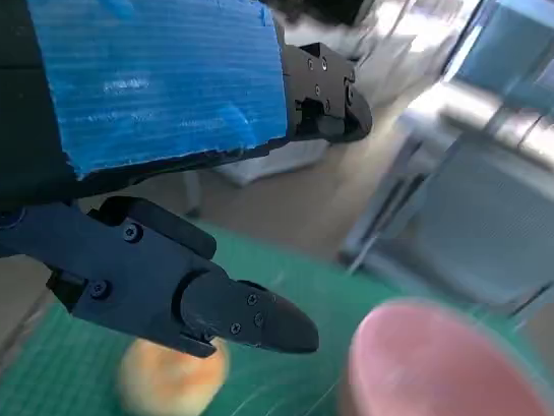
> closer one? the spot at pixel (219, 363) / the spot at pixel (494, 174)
the spot at pixel (219, 363)
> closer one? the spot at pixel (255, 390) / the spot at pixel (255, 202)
the spot at pixel (255, 390)
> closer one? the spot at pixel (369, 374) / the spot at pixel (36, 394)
the spot at pixel (36, 394)
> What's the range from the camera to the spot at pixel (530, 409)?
33.5 cm
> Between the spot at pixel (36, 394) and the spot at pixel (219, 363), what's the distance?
13.2 cm
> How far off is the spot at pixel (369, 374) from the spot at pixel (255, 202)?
135.9 cm
